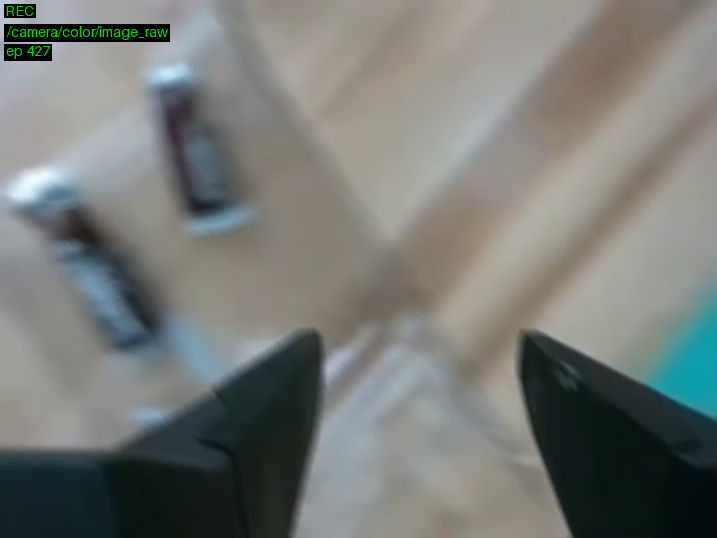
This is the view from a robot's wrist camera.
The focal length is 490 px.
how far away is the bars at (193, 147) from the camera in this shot Around 22.7 centimetres
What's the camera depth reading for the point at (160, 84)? Around 23.1 centimetres
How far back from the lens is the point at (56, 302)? Around 23.6 centimetres
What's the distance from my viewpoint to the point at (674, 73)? Around 24.9 centimetres
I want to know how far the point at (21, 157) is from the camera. Around 23.4 centimetres
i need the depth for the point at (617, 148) Around 24.9 centimetres
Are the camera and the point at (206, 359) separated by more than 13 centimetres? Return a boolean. True
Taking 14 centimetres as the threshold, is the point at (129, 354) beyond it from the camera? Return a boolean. True
